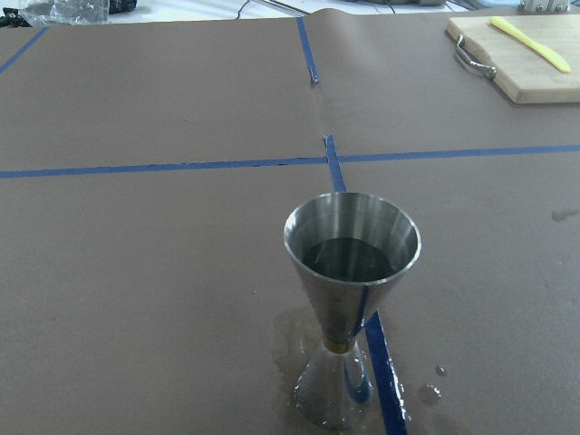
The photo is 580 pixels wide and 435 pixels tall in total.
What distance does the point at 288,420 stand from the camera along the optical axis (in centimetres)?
21.5

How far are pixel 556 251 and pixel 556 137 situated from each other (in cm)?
16.6

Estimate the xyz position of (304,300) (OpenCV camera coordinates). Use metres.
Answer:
(0.009, 0.052, 0.270)

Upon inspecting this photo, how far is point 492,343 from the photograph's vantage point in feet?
0.805

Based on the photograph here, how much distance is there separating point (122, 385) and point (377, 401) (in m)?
0.138

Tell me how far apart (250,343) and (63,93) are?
1.347 ft

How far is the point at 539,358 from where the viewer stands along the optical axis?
23.8 cm

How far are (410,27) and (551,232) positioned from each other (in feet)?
1.466

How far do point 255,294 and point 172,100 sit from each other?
0.976 ft

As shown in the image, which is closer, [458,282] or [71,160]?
[458,282]

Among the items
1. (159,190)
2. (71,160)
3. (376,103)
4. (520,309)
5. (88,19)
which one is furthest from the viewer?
(88,19)

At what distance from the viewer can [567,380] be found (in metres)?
0.228

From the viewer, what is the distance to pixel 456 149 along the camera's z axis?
1.303ft

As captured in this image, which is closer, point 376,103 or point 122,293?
point 122,293

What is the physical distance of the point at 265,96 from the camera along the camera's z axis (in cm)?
48.1

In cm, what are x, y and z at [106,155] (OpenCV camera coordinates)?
(-17.4, -6.1, 39.8)

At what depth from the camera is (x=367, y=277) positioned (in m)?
0.164

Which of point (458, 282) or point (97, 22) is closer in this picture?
point (458, 282)

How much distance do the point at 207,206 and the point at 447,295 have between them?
19.2 centimetres

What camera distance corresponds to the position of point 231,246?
307 mm

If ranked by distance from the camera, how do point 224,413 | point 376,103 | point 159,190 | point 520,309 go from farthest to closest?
point 376,103, point 159,190, point 520,309, point 224,413

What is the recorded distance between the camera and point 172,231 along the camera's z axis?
0.320 m

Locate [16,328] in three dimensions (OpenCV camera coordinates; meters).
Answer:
(-0.169, 0.067, 0.258)
